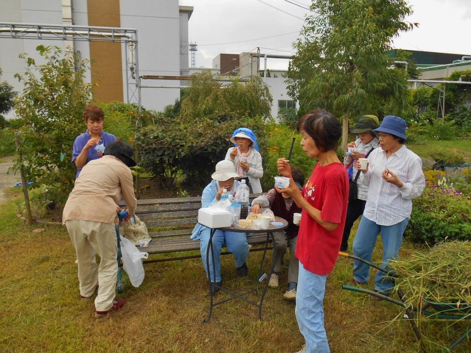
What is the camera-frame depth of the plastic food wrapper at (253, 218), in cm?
307.8
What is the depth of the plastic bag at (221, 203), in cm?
319.1
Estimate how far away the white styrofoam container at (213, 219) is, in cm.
293.4
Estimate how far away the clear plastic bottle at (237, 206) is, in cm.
321.9
